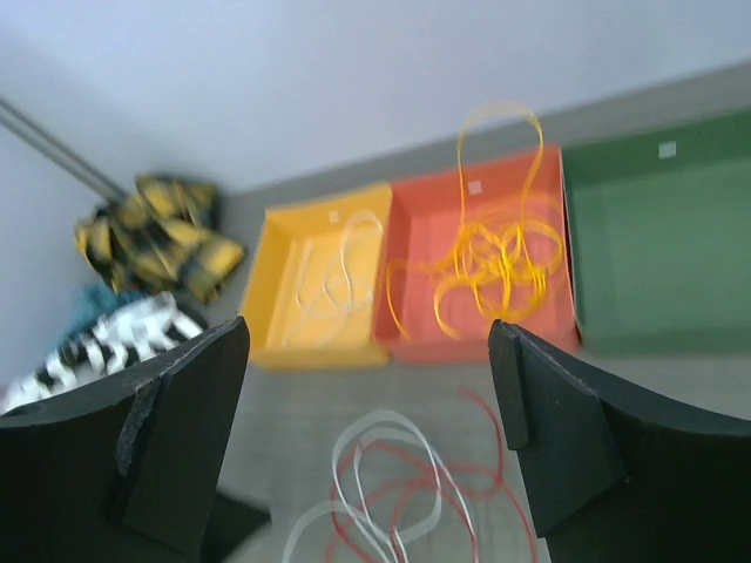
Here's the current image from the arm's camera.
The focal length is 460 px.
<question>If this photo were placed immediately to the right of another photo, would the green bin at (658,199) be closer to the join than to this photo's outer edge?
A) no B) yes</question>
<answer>A</answer>
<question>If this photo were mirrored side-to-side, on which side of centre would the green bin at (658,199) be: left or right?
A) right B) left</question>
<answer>B</answer>
